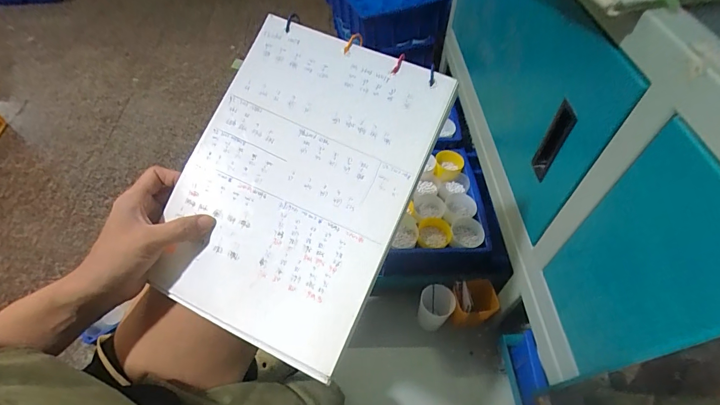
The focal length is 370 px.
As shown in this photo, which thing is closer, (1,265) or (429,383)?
(429,383)

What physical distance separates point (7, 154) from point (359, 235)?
198.2 centimetres

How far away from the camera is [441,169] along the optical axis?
2.618 ft

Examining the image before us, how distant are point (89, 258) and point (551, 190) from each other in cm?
53.0

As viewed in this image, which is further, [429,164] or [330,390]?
[429,164]

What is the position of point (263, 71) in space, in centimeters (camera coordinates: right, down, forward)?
(-9.5, -12.7, 35.6)

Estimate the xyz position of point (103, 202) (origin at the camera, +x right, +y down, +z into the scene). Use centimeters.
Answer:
(-110.4, -0.3, 154.6)

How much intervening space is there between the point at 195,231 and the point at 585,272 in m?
0.44

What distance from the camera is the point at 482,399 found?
672mm

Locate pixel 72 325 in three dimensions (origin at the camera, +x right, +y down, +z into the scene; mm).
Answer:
(-247, 105, 307)

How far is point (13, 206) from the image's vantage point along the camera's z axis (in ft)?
4.75

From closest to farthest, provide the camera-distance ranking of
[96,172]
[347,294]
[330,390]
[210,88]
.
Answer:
[347,294]
[330,390]
[96,172]
[210,88]

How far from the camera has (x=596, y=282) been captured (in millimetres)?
434

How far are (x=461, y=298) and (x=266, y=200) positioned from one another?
463 mm

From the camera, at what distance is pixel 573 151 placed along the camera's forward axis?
0.46 metres

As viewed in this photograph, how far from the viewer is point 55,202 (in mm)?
1463

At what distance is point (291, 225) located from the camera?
334mm

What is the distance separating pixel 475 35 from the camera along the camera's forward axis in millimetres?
821

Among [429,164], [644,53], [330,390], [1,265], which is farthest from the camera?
[1,265]

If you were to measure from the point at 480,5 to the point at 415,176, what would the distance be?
573mm

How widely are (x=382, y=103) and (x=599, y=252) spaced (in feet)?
0.99

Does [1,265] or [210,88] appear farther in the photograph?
[210,88]

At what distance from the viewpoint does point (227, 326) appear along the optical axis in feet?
1.05
